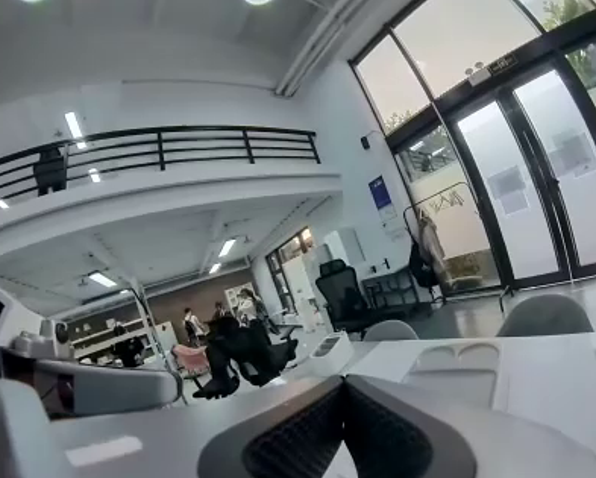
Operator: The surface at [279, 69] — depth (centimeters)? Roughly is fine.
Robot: The camera is separated from the surface at [279, 69] by 409 cm.
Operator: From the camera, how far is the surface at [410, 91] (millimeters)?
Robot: The distance from the camera to the surface at [410, 91] is 2638 mm.
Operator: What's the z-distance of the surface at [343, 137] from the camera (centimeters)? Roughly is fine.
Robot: The surface at [343, 137] is at a depth of 355 cm.
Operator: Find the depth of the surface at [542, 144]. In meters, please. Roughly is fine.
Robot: In this image, the depth of the surface at [542, 144] is roughly 1.43 m.
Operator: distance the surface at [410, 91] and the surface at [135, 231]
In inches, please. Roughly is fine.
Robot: Measured in 3D, the distance from the surface at [410, 91] to the surface at [135, 231] is 175 in.
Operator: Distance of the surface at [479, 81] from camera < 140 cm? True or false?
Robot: false
